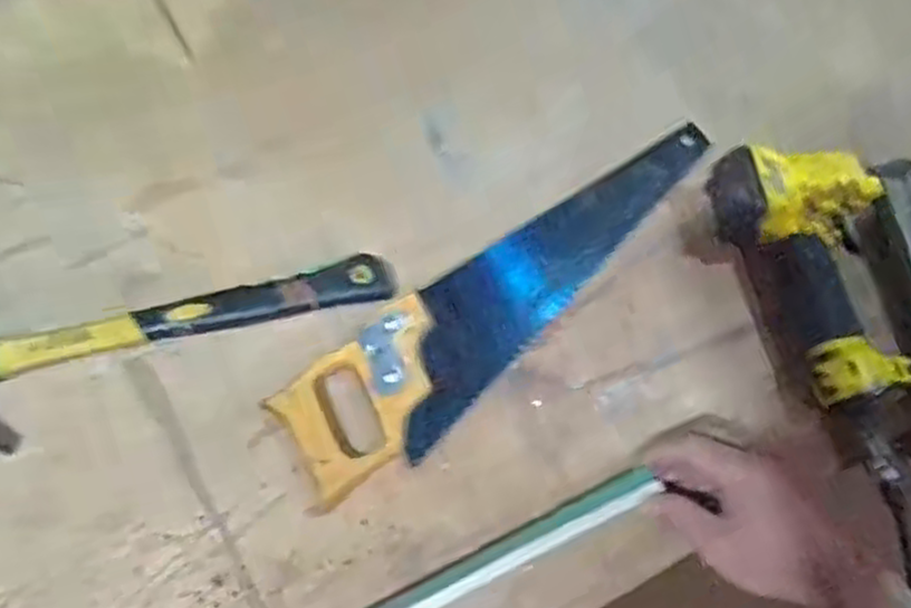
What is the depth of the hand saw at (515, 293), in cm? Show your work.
Edge pixels: (299, 460), (708, 145)
Physical size ≈ 38.2 cm
Size in the image = √((708 - 299)² + (460 - 145)²) = 516 px
Focal length ≈ 810 px
Depth = focal length · physical size / size in the image = 810 · 38.2 / 516 = 60.0 cm
